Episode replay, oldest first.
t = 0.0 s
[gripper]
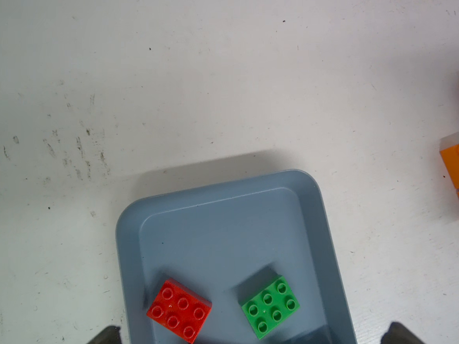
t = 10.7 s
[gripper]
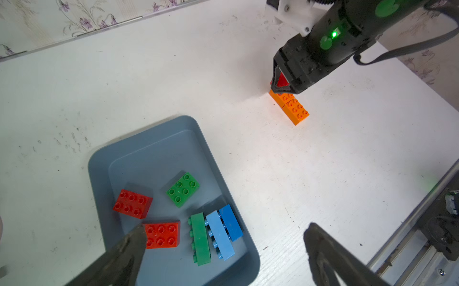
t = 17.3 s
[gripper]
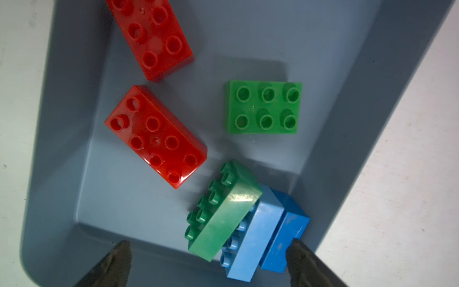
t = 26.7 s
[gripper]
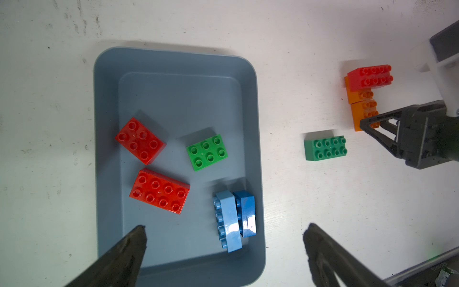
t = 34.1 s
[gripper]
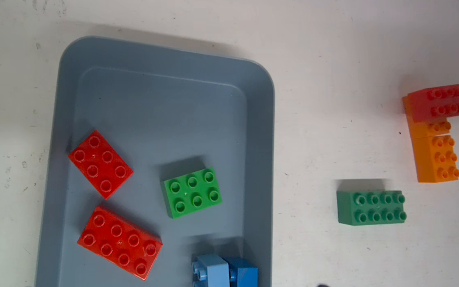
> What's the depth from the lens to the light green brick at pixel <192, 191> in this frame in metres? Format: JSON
{"result_m": 0.240}
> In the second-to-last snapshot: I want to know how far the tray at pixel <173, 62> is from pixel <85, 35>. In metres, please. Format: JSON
{"result_m": 0.117}
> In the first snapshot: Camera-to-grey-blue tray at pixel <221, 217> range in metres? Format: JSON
{"result_m": 0.273}
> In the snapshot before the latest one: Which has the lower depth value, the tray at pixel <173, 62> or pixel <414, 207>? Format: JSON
{"result": "tray at pixel <173, 62>"}
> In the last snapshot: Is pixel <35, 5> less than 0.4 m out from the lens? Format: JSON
{"result": true}
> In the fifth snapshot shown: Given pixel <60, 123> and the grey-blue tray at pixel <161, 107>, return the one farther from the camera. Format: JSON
{"result": "grey-blue tray at pixel <161, 107>"}
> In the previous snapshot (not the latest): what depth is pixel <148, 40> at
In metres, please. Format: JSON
{"result_m": 0.222}
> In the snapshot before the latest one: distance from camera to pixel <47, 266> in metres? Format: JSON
{"result_m": 0.186}
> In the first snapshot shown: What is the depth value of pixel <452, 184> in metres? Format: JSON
{"result_m": 0.302}
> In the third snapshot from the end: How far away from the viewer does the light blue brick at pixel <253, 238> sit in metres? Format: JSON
{"result_m": 0.137}
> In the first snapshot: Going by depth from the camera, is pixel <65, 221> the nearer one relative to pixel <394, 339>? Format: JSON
{"result": false}
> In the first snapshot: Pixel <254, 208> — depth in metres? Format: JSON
{"result_m": 0.277}
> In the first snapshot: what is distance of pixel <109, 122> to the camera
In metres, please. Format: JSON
{"result_m": 0.289}
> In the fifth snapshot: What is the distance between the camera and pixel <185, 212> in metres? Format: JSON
{"result_m": 0.235}
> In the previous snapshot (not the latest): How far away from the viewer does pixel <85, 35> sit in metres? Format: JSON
{"result_m": 0.205}
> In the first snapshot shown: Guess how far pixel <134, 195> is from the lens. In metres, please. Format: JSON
{"result_m": 0.274}
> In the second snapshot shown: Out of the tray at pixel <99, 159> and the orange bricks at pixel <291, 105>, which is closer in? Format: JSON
{"result": "tray"}
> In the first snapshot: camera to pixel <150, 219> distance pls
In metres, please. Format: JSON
{"result_m": 0.267}
